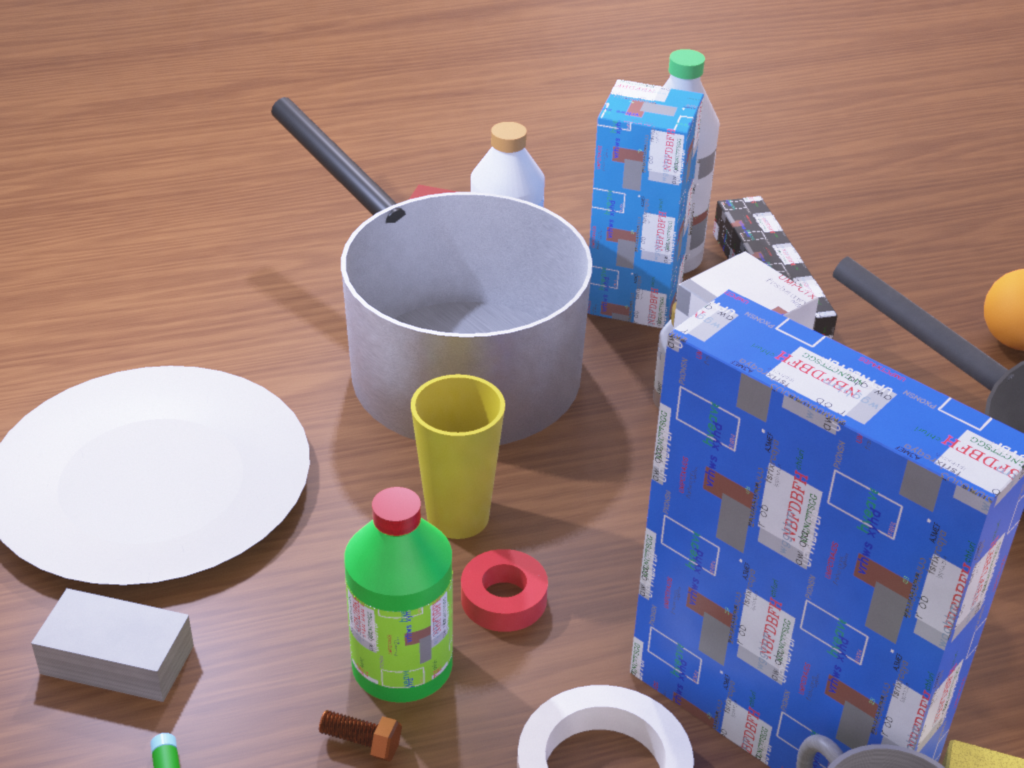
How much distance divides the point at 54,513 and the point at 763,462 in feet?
1.846

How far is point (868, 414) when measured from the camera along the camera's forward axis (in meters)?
0.781

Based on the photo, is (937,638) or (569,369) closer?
(937,638)

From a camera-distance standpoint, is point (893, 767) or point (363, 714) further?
point (363, 714)

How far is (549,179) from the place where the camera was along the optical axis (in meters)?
1.504

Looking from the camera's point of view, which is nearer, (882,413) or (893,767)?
(882,413)

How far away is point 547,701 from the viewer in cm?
96.8

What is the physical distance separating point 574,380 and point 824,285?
29.5 cm

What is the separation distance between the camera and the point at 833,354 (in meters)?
0.820

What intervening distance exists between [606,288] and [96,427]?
0.446 meters

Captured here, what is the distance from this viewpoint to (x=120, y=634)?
994 millimetres

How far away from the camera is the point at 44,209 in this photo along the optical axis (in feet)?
4.729

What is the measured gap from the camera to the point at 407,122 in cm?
158.5

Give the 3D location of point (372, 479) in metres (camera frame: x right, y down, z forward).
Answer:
(-0.108, 0.074, 1.160)

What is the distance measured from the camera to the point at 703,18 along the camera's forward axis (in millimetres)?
1792

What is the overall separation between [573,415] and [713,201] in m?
0.361

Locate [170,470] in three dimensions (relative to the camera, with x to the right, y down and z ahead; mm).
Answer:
(-265, 67, 1157)
